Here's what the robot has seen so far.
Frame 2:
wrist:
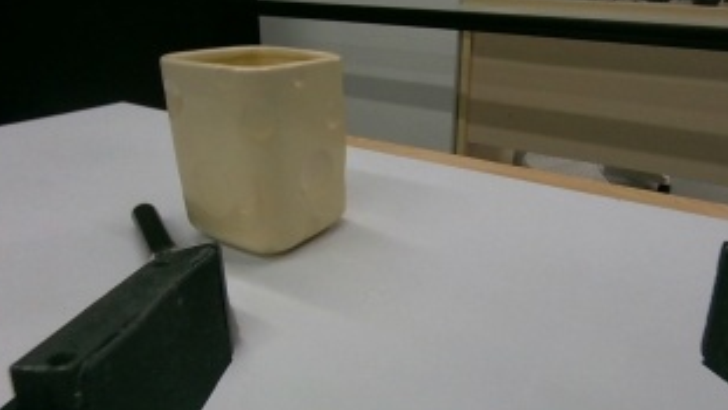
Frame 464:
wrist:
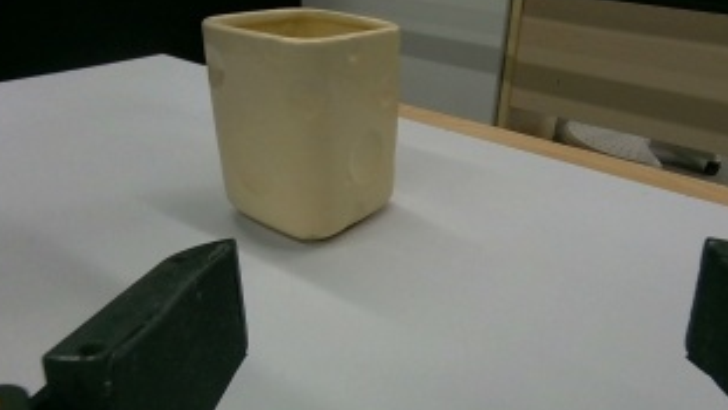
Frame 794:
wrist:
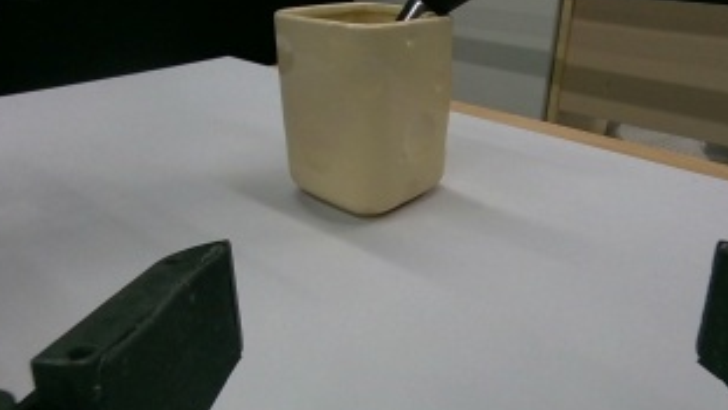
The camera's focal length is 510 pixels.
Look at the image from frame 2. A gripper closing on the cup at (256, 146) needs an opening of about 3.9 inches.
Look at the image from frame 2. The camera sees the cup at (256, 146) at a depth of 10.4 inches.
